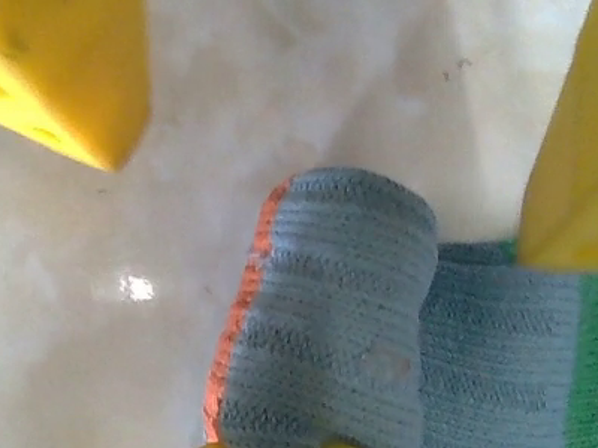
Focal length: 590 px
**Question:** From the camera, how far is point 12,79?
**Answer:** I'd say 0.066 m.

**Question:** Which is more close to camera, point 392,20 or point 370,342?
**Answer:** Point 370,342, by the look of it.

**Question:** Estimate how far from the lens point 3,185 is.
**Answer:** Its depth is about 0.105 m.

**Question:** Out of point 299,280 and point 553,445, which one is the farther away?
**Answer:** The more distant is point 553,445.

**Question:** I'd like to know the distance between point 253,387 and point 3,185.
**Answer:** Roughly 0.060 m in a straight line.

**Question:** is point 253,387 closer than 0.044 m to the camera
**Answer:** no

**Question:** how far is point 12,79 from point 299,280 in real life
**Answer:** 0.052 m or so.

